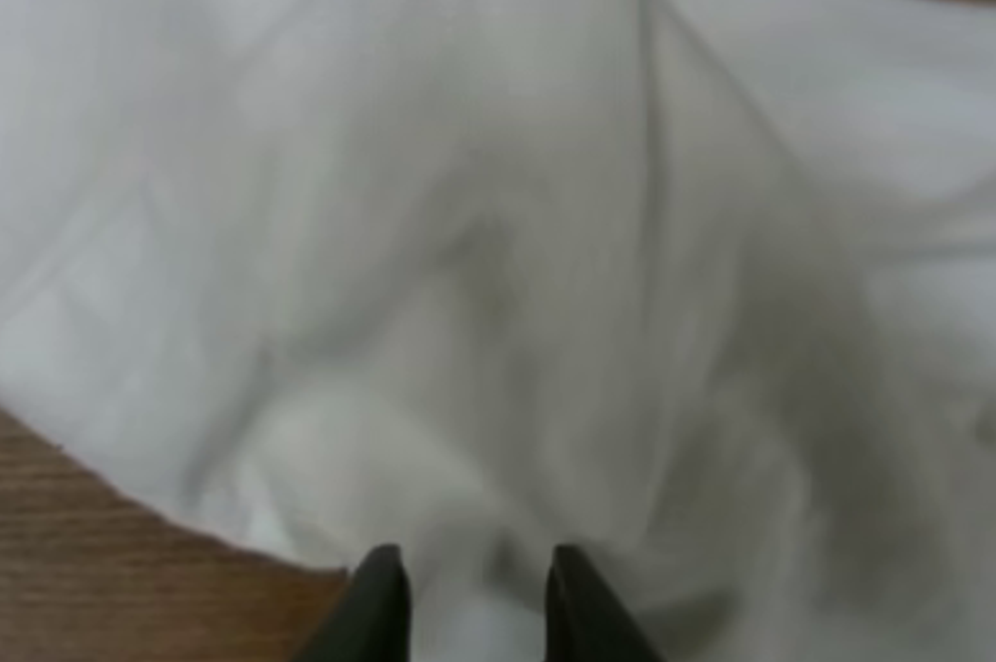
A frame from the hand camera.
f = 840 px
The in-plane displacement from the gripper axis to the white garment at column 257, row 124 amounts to 3.3 cm left and 4.0 cm up.
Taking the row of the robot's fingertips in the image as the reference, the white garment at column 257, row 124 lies above it.
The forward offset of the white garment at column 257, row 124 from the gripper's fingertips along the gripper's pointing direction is 5.2 cm.
